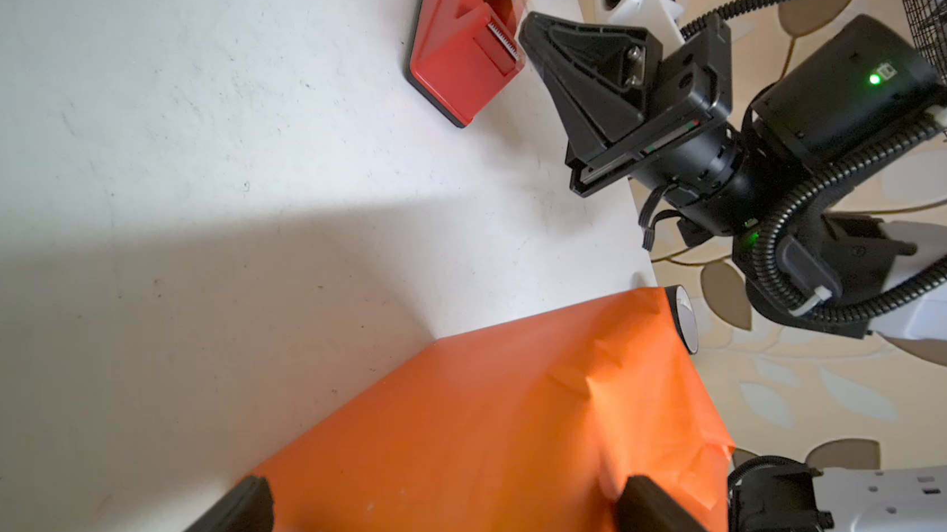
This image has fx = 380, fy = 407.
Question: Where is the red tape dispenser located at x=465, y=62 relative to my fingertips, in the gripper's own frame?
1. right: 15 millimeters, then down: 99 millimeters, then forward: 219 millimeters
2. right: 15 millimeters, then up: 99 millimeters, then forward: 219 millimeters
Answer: 2

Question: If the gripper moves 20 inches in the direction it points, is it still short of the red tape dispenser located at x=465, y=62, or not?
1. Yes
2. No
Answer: 2

